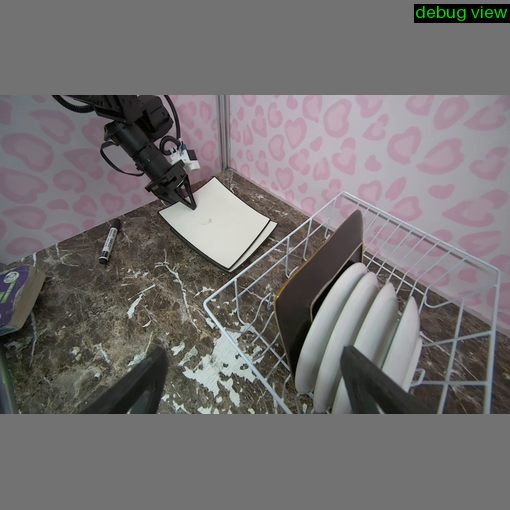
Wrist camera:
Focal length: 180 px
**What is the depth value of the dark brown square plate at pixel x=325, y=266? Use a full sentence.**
The dark brown square plate at pixel x=325, y=266 is at a depth of 0.207 m.

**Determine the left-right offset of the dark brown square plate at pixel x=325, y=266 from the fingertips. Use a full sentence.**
Centering the tool tip on the dark brown square plate at pixel x=325, y=266 calls for a sideways translation of 0.086 m right.

